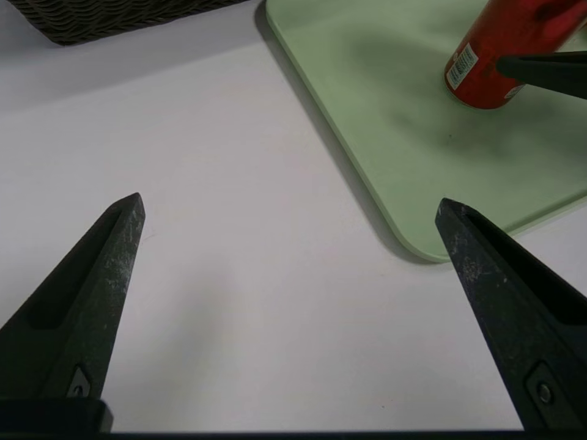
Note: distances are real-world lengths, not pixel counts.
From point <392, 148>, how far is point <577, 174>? 14.3 centimetres
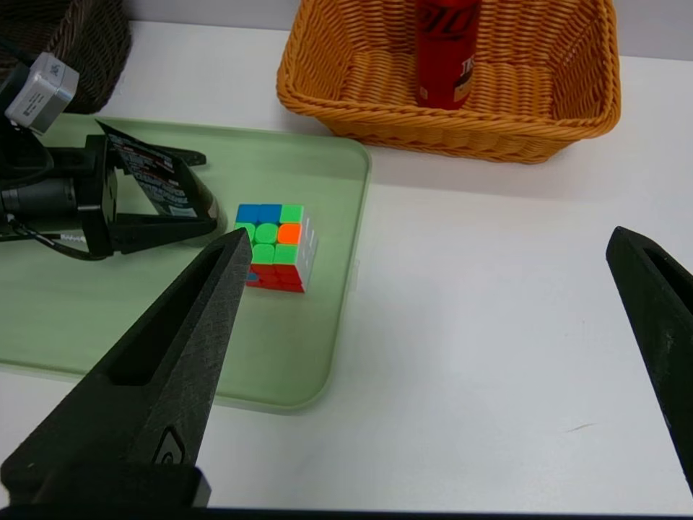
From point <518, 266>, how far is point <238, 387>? 26.3 centimetres
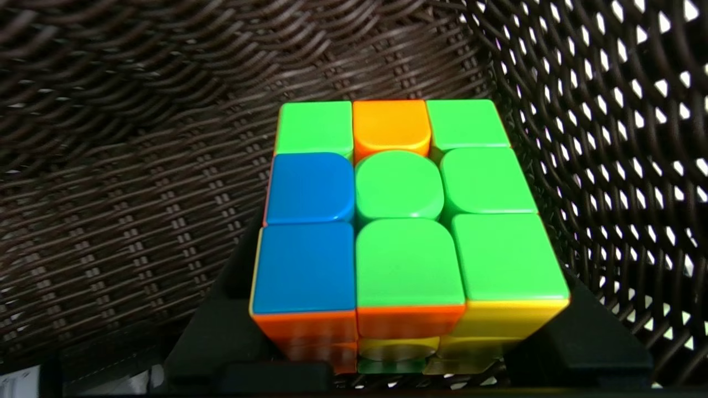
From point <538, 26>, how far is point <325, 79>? 8.4 centimetres
